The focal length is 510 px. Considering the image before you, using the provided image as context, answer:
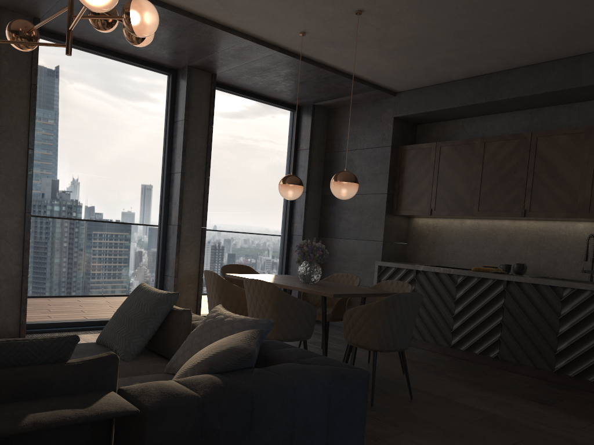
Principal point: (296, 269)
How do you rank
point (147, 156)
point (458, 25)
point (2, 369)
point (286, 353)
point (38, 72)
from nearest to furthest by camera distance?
point (2, 369) → point (286, 353) → point (458, 25) → point (38, 72) → point (147, 156)

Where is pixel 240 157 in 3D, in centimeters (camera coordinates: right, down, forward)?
(-74, -147, 669)

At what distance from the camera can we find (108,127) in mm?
5552

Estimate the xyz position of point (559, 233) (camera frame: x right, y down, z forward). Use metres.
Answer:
(2.72, -0.37, 5.32)

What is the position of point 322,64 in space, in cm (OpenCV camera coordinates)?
(28, -222, 553)

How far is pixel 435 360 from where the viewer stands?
17.5ft

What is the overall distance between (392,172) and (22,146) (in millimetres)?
4116

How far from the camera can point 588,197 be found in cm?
479

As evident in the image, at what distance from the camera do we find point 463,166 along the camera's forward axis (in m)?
5.78

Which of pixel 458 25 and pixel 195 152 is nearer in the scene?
pixel 458 25

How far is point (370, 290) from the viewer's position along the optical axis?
4.37 metres

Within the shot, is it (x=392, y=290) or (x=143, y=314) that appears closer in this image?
(x=143, y=314)

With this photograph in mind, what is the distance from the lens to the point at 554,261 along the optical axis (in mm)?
5351

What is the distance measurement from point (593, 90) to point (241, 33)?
335 centimetres

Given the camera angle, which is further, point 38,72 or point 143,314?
point 38,72

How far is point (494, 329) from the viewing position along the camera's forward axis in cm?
523

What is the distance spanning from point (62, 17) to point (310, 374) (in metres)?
4.32

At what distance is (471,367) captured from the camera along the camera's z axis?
518cm

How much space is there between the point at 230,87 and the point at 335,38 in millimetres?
2033

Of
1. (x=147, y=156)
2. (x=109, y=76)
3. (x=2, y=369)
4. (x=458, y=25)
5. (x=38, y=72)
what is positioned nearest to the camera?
(x=2, y=369)

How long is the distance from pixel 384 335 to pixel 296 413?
1711 millimetres

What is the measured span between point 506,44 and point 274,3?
2145mm

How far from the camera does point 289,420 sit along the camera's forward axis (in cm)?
205
